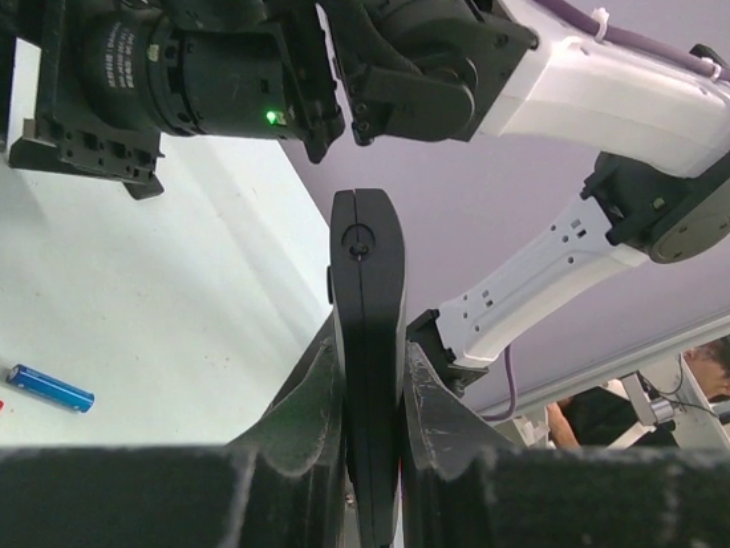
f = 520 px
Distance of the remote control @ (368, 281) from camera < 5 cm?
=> no
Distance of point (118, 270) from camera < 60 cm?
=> yes
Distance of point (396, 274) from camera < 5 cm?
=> no
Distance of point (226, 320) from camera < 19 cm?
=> no
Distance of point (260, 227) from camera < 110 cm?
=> yes
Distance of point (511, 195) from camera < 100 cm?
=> yes
